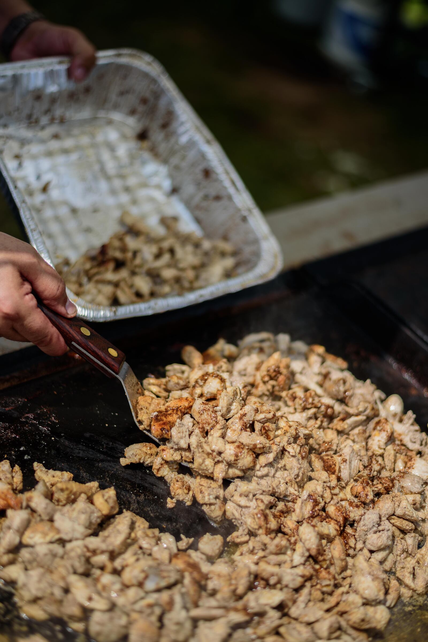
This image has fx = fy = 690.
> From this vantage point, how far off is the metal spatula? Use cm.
59.7 cm
